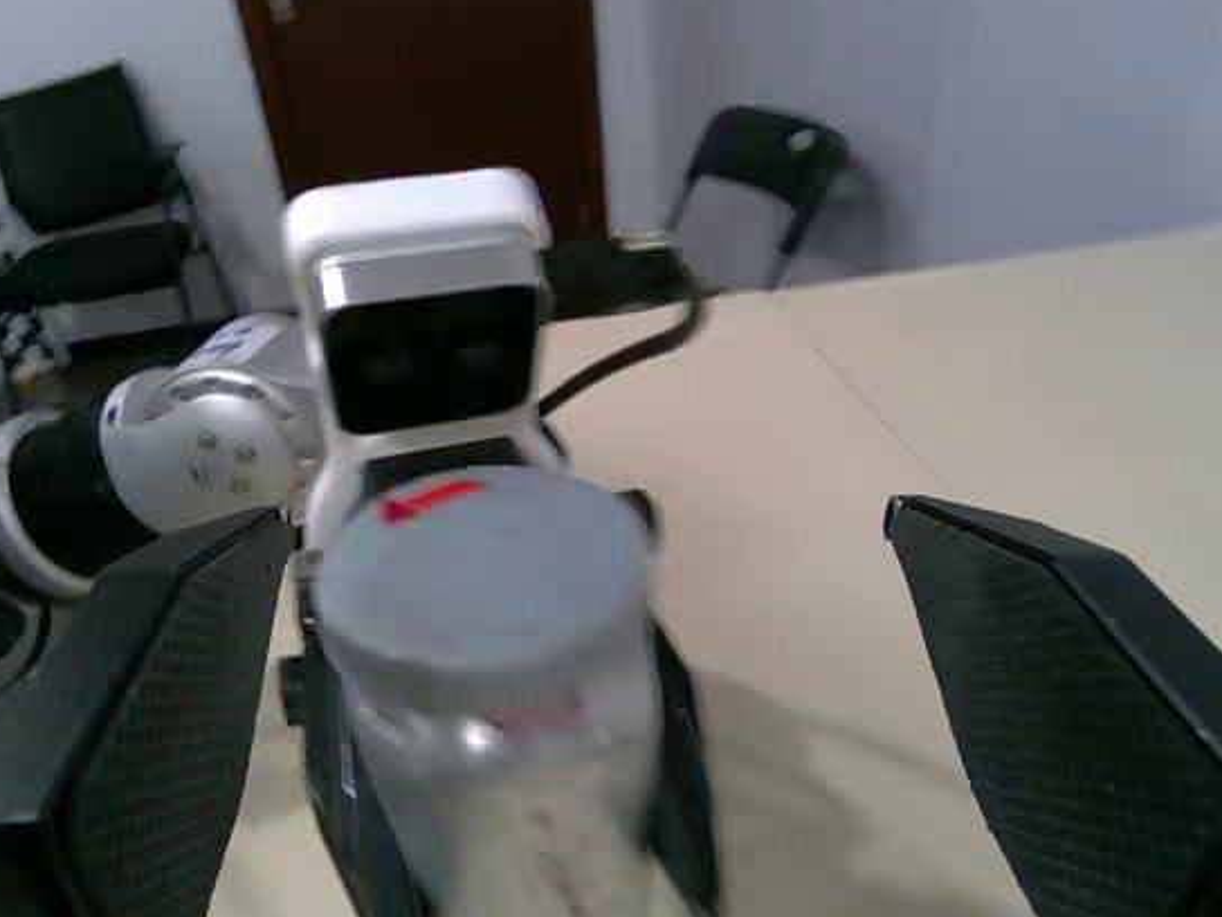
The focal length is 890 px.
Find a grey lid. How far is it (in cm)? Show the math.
Location: (472, 603)
Edge pixels: (318, 604), (649, 571)
Size in the image = √((649 − 318)² + (604 − 571)²) = 333 px
Real size ≈ 4.1 cm
Depth = focal length × real size ÷ size in the image = 890 × 4.1 ÷ 333 = 11.0 cm
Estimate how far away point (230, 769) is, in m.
0.083
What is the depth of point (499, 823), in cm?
10.5
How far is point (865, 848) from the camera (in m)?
0.294
